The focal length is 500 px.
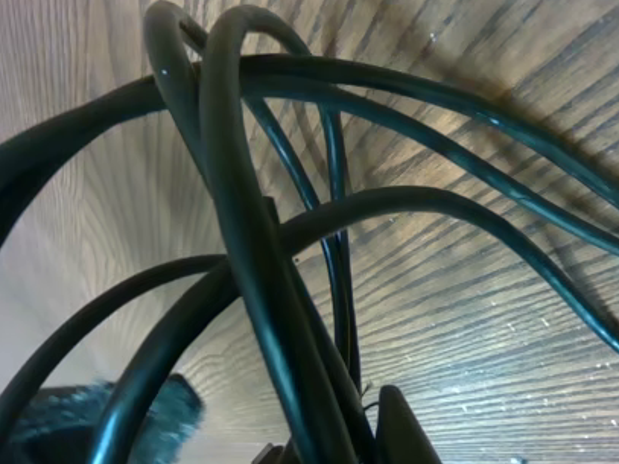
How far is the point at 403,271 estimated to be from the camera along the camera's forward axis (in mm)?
169

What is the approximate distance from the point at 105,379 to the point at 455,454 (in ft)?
2.233

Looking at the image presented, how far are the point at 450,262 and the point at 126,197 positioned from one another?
0.658 ft

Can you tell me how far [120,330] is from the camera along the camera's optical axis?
51.1cm

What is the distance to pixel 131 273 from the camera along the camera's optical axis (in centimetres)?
37.4

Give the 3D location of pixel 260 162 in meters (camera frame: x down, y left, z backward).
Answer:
(-0.026, 0.017, -0.187)

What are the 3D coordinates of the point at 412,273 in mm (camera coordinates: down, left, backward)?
(14, -36, -166)

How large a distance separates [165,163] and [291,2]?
123mm

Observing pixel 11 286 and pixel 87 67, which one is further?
pixel 11 286

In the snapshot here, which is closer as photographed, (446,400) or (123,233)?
(446,400)

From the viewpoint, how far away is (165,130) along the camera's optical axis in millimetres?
216

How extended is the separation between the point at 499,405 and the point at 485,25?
14.0cm

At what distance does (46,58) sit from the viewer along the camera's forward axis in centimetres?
24.8

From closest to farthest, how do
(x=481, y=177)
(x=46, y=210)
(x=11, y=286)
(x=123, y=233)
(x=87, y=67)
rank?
(x=481, y=177)
(x=87, y=67)
(x=123, y=233)
(x=46, y=210)
(x=11, y=286)

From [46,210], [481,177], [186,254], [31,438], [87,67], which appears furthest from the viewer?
[46,210]

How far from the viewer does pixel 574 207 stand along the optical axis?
0.112 m

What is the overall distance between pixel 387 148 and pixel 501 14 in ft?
0.167

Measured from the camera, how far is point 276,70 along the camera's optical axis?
0.096 meters

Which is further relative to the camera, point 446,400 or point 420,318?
point 446,400

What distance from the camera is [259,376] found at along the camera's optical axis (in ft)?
1.088

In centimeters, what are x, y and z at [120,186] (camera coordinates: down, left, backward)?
(-2.5, 10.2, -28.5)

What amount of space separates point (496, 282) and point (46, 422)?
0.487ft

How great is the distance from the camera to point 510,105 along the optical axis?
0.108 metres
